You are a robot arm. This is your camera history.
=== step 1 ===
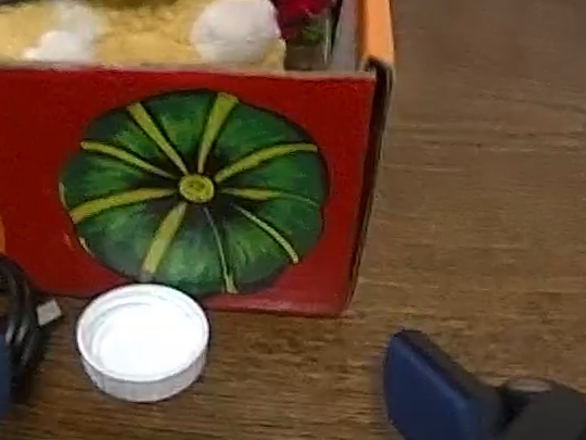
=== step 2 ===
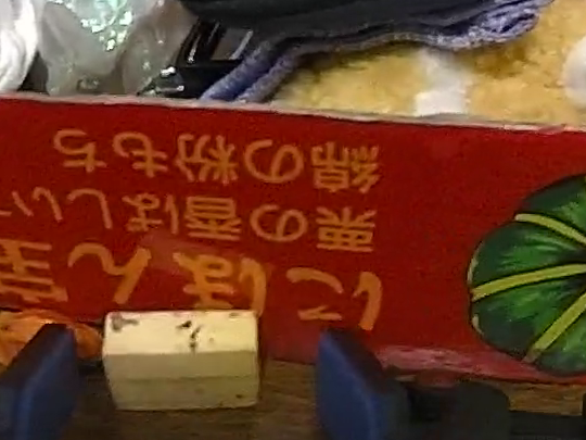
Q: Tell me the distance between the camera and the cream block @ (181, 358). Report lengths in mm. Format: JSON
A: {"estimate_mm": 157}
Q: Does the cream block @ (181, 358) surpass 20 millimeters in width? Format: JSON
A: {"estimate": true}
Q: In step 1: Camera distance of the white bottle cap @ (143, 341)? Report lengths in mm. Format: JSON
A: {"estimate_mm": 181}
